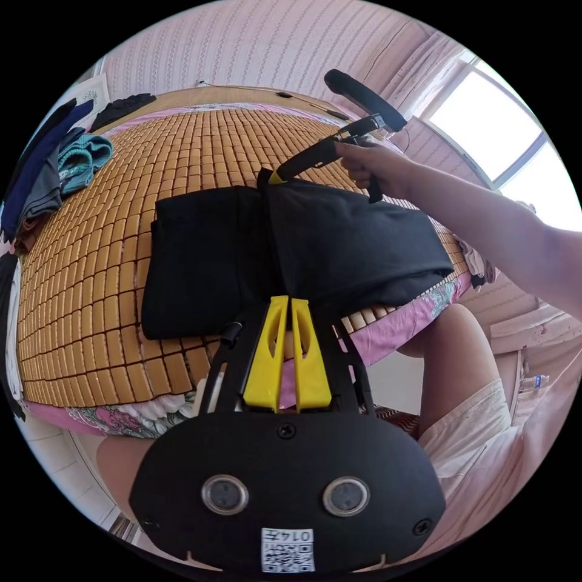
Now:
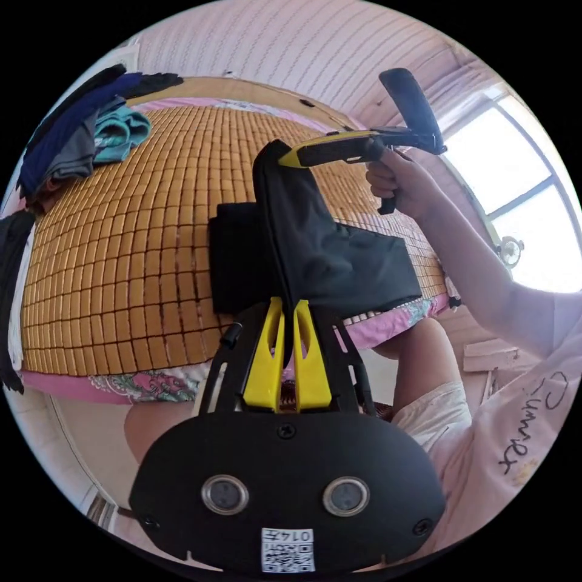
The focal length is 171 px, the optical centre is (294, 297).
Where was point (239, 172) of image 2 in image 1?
[197, 167]
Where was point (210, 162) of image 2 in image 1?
[166, 165]
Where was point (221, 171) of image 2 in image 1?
[177, 171]
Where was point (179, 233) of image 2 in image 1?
[124, 246]
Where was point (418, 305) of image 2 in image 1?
[440, 291]
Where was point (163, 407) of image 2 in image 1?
[133, 441]
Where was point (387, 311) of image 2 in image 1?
[403, 304]
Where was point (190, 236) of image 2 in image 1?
[134, 248]
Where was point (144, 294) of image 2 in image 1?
[93, 321]
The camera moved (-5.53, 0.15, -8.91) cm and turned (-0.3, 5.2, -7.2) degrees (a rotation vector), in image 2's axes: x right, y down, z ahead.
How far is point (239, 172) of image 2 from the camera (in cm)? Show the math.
Match in image 1: (197, 167)
Lens distortion: too large to triangulate
Estimated depth ≈ 32.0 cm
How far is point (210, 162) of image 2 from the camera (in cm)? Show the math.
Match in image 1: (166, 165)
Lens distortion: too large to triangulate
Estimated depth ≈ 29.3 cm
